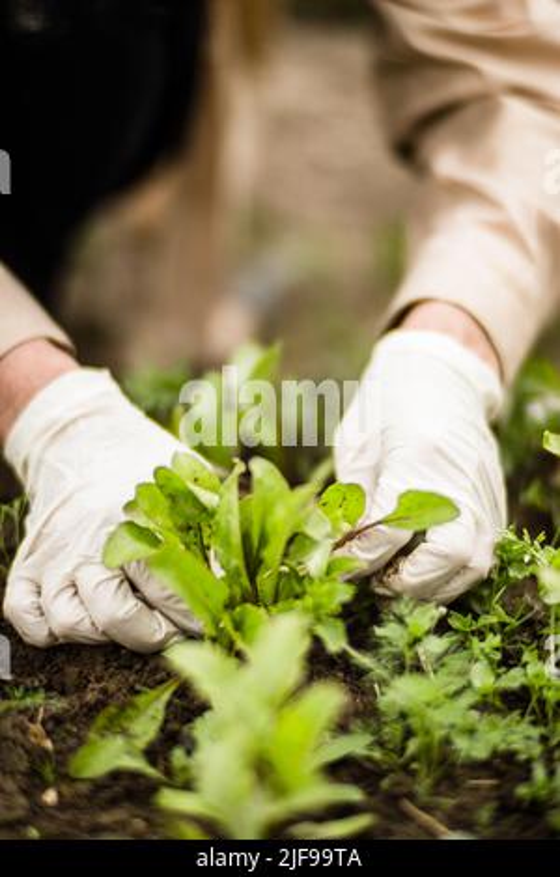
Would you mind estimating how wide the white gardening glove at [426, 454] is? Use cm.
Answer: 10.1
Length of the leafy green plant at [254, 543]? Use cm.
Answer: 19.3
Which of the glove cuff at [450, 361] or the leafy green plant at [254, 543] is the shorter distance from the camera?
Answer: leafy green plant
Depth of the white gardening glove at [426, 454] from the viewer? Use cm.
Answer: 100.0
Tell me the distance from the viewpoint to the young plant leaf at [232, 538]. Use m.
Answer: 0.890
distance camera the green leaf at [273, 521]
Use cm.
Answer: 88.7
